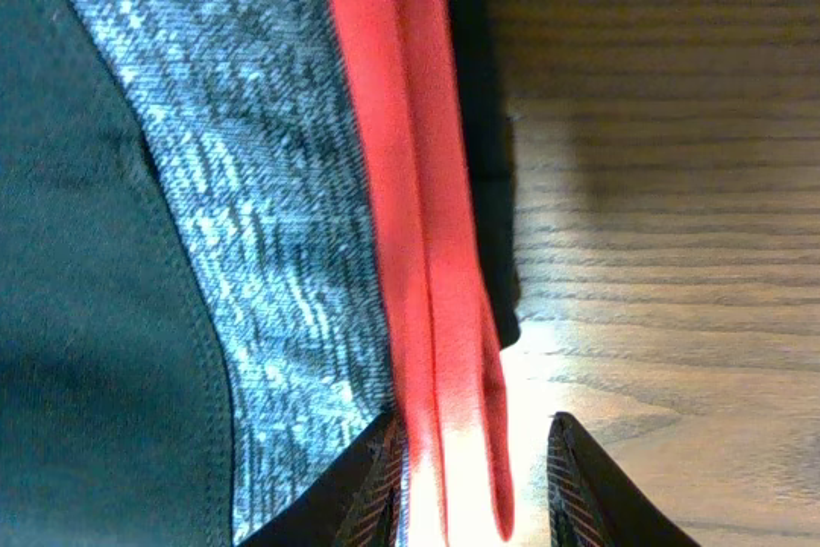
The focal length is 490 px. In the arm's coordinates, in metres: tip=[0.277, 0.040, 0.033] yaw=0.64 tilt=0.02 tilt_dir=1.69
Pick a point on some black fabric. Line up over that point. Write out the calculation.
Black fabric: at (114, 412)
Going straight down, the gripper lands at: (475, 371)
Offset right in the picture ≈ -0.105 m
Offset up in the picture ≈ -0.023 m
Picture right, in the arm's axes = (cos(yaw), sin(yaw)) = (cos(0.64), sin(0.64)) = (0.802, 0.597)
Picture up, in the arm's axes = (-sin(yaw), cos(yaw)) = (-0.597, 0.802)
Move = offset right × picture right + offset up × picture up = -0.105 × (0.802, 0.597) + (-0.023) × (-0.597, 0.802) = (-0.070, -0.081) m
Goal = tip + move = (0.277, 0.040) + (-0.070, -0.081) = (0.207, -0.041) m
Distance to move = √((-0.070)² + (-0.081)²) = 0.107 m
Lined up before moving (within 0.02 m)? 0.107 ≥ 0.02, so no
